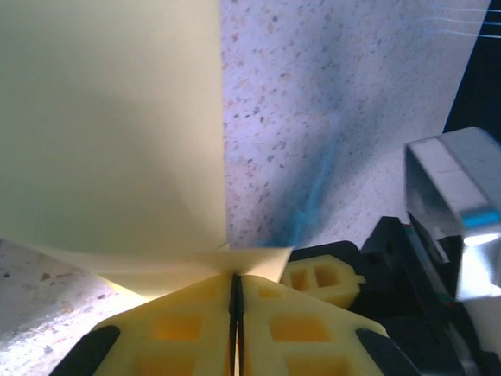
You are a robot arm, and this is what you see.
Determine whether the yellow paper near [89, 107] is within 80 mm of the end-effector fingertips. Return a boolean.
true

